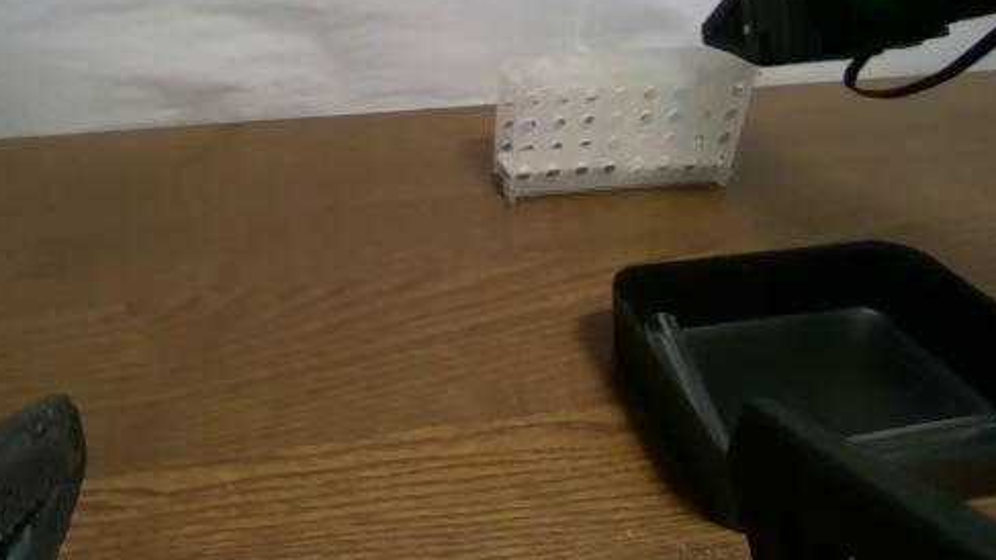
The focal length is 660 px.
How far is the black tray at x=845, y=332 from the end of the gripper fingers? about 14.5 in
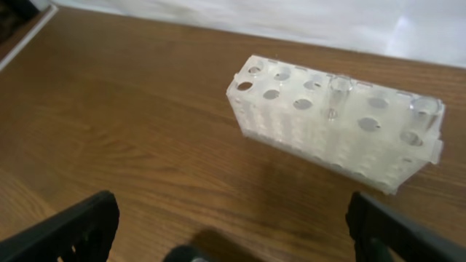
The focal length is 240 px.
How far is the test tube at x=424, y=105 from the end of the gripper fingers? about 7.3 in
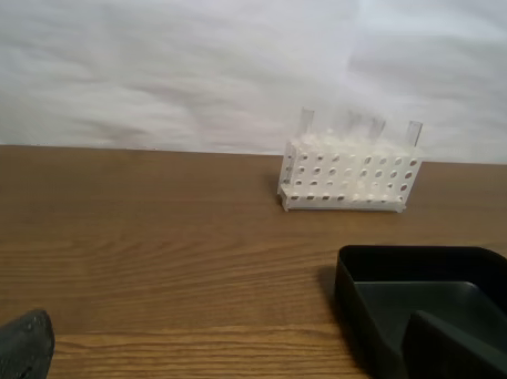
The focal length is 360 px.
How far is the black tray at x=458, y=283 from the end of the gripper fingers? about 15.3 in
